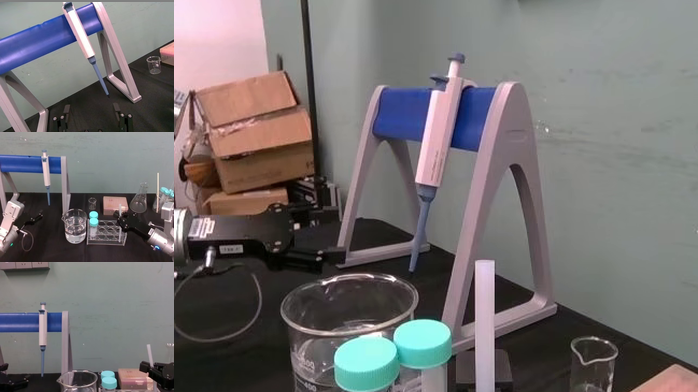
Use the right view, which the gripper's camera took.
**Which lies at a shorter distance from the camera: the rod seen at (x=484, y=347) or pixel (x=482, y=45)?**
The rod seen at (x=484, y=347).

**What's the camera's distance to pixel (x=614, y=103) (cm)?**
About 72.0 centimetres.

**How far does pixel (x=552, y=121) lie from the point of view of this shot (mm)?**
About 839 millimetres.

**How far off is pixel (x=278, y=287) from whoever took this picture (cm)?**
About 59.3 centimetres.

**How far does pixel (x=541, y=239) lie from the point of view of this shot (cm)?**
About 47.4 centimetres.

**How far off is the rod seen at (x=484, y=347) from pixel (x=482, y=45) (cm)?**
About 91.8 centimetres.

